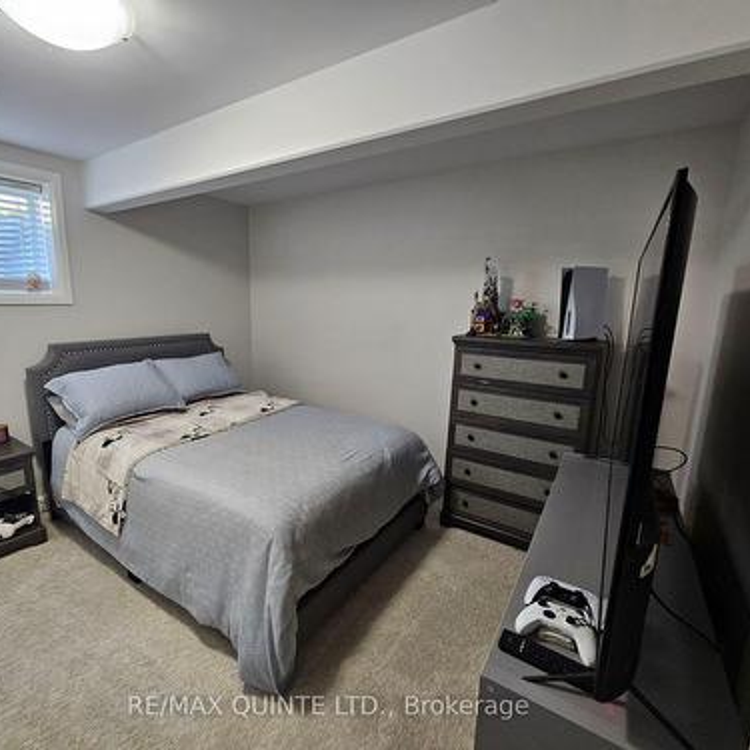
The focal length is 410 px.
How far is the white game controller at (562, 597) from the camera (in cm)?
111.3
